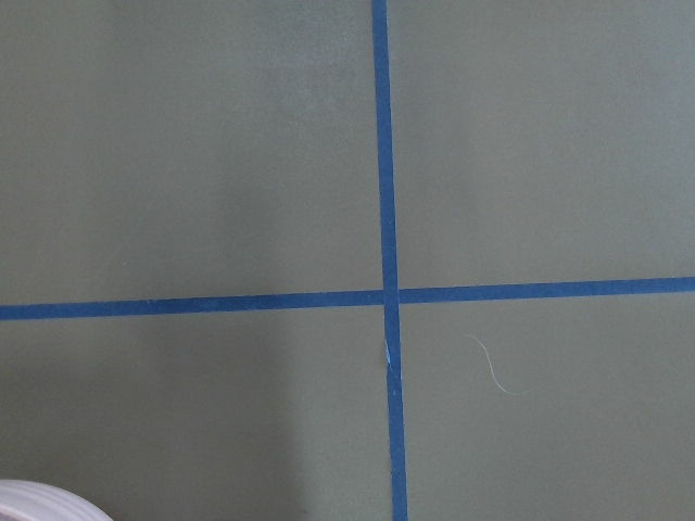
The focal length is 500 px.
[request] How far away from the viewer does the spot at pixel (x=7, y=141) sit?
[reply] 34 cm
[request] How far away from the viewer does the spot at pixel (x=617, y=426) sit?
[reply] 34 cm
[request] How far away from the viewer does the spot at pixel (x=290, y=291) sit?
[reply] 34 cm
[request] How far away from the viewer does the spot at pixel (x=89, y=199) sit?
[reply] 34 cm
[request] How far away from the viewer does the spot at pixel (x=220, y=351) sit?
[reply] 33 cm
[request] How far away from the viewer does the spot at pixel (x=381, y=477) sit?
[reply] 33 cm
